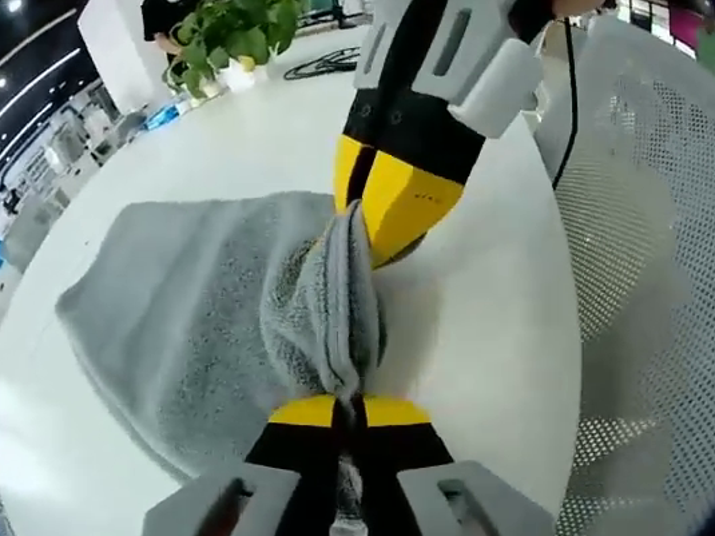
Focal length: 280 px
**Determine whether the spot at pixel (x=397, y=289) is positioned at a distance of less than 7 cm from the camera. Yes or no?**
no

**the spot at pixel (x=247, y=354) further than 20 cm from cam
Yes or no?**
no

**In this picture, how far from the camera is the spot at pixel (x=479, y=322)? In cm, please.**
around 14 cm

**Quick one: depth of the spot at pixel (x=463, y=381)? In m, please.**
around 0.12 m

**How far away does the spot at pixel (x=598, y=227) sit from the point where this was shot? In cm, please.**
around 13 cm

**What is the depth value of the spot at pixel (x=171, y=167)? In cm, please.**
around 35 cm

